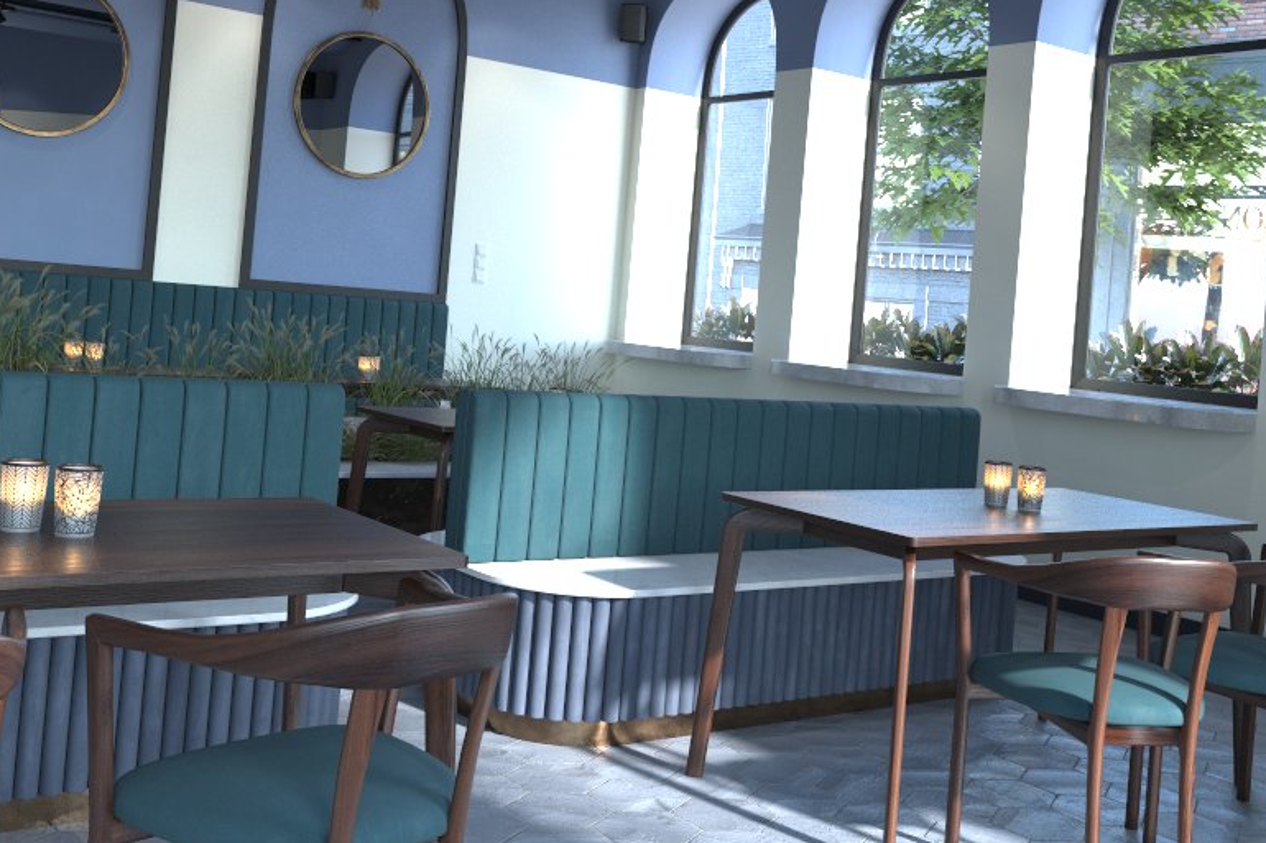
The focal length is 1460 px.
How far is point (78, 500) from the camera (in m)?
2.473
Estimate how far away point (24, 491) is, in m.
2.481
